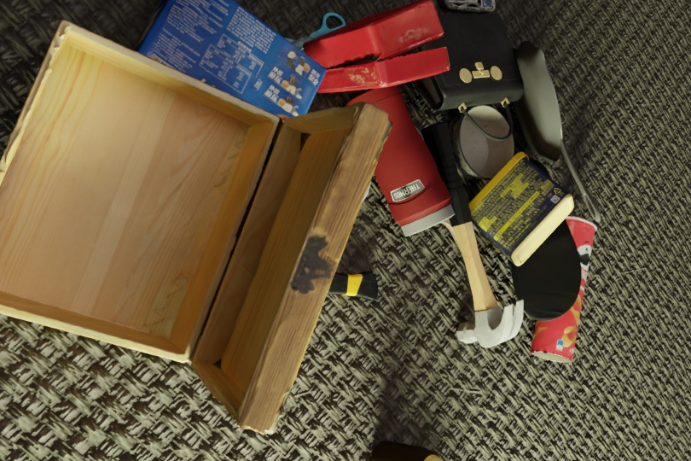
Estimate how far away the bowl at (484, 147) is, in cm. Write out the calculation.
Opposite edges: (484, 105), (484, 179)
True size across the line of sight ≈ 11.3 cm
Size in the image = 179 - 105 = 74 px
Focal length ≈ 780 px
Depth = focal length · true size / size in the image = 780 · 11.3 / 74 = 119.1 cm
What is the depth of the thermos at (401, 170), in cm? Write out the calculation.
Opposite edges: (369, 91), (429, 228)
True size across the line of sight ≈ 20.9 cm
Size in the image = √((429 - 369)² + (228 - 91)²) = 150 px
Depth = focal length · true size / size in the image = 780 · 20.9 / 150 = 108.7 cm
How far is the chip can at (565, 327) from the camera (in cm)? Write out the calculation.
Opposite edges: (578, 216), (549, 360)
True size across the line of sight ≈ 23.9 cm
Size in the image = √((578 - 549)² + (360 - 216)²) = 147 px
Depth = focal length · true size / size in the image = 780 · 23.9 / 147 = 126.8 cm
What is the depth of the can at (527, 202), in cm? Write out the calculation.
Opposite edges: (548, 173), (486, 237)
True size across the line of sight ≈ 13.2 cm
Size in the image = √((548 - 486)² + (237 - 173)²) = 89 px
Depth = focal length · true size / size in the image = 780 · 13.2 / 89 = 115.7 cm
